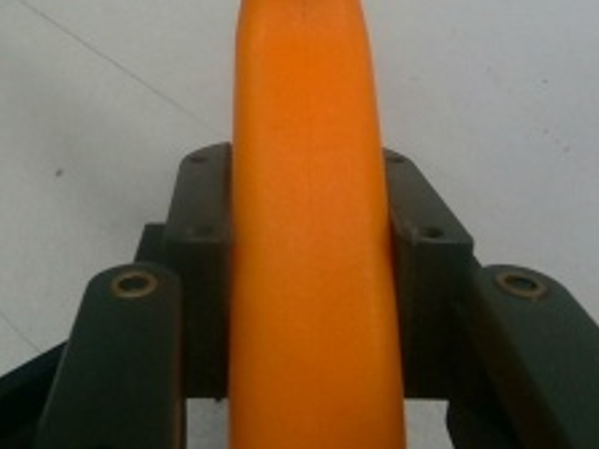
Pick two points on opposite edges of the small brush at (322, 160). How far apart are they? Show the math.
True size: about 2.3 cm
Edge pixels: (231, 163), (384, 158)
Apparent size = sqrt((384 - 231)^2 + (163 - 158)^2) = 153 px
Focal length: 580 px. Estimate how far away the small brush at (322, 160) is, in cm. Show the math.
Distance from the camera = focal length * true size / apparent size = 580 * 2.3 / 153 = 8.7 cm
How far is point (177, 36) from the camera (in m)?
0.237
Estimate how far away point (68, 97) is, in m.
0.222
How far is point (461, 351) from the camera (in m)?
0.074
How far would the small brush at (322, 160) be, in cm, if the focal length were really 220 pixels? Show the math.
Distance from the camera = focal length * true size / apparent size = 220 * 2.3 / 153 = 3.3 cm
